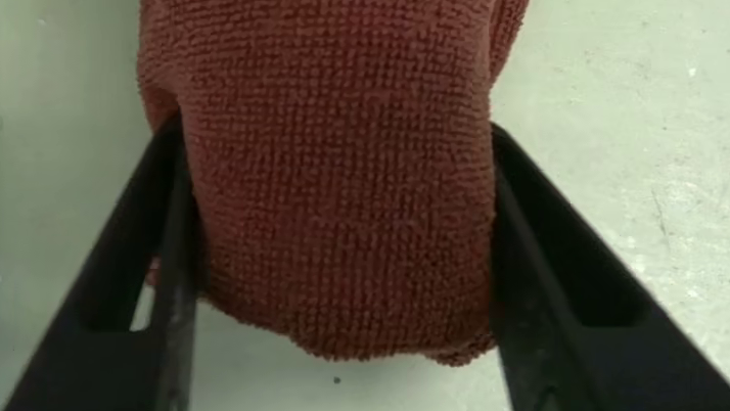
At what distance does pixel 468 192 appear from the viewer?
0.314 ft

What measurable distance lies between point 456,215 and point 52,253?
0.10 metres

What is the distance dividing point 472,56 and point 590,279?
0.03 meters

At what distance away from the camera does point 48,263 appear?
0.483 feet

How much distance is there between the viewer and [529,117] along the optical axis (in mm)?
150

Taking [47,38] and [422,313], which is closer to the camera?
[422,313]

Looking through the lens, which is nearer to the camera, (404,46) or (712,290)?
(404,46)

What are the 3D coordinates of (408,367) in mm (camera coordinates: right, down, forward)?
(9, 36, 156)

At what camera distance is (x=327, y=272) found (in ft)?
0.31

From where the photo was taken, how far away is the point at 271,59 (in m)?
0.09

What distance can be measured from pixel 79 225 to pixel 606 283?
0.11 meters

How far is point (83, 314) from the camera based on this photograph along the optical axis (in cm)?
7.8

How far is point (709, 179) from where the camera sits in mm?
154

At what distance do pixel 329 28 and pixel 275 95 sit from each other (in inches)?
0.46

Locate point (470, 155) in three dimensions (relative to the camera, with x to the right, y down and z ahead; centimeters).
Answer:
(1.4, -0.7, 9.5)

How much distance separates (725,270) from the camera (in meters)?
0.16

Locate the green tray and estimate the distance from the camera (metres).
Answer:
[694, 34], 0.150 metres
